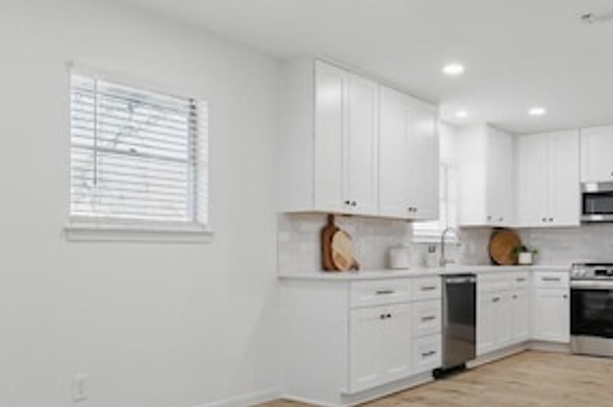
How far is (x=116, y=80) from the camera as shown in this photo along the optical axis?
367 centimetres

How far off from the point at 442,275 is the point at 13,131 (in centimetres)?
337

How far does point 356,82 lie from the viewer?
4.92 m

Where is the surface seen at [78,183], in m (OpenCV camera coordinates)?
(-1.21, -0.10, 3.50)

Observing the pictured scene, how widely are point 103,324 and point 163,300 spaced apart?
401 mm

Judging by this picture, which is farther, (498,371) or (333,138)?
(498,371)

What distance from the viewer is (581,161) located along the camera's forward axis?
22.2ft

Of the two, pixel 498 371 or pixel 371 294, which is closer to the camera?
pixel 371 294

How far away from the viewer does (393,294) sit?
184 inches

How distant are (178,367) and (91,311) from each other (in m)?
0.70

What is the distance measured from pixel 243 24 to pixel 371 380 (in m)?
2.52

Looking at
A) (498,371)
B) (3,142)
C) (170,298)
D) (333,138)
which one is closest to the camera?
(3,142)

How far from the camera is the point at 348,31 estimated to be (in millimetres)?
4086

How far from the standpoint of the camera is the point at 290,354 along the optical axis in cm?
451

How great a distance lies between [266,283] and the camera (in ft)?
14.8

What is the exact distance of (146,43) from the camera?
3827mm

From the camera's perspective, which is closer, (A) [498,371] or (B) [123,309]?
(B) [123,309]

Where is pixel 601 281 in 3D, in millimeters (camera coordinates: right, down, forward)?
(3002, 801, 6218)

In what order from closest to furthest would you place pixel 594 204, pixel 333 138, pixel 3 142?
pixel 3 142
pixel 333 138
pixel 594 204

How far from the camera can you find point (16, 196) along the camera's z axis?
3.21m

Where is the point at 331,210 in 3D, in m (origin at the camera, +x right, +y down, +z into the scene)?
(0.19, 0.06, 4.59)

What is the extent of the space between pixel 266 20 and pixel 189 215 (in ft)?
4.22

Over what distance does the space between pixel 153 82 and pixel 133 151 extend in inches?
16.7
